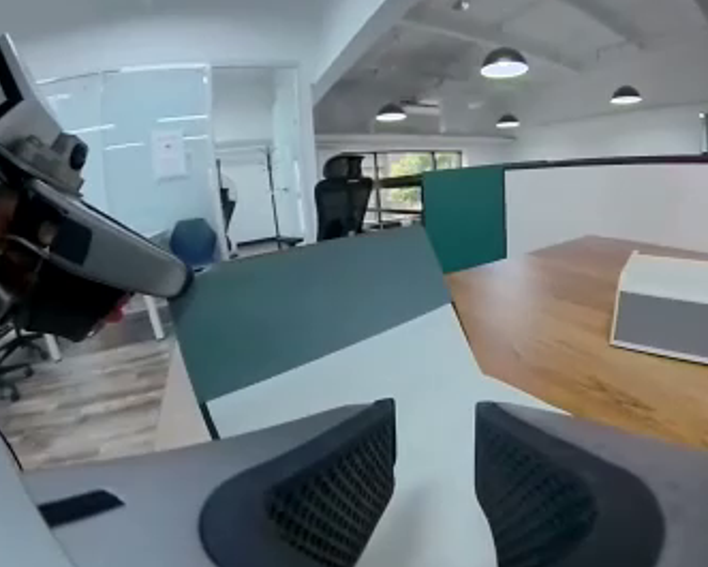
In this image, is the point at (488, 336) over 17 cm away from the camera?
Yes
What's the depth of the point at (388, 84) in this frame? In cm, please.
About 483 cm
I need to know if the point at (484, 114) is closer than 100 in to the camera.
No
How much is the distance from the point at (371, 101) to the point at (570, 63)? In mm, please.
About 3518 mm
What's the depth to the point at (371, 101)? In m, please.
About 4.91 m
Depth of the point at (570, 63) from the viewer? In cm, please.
About 385 cm
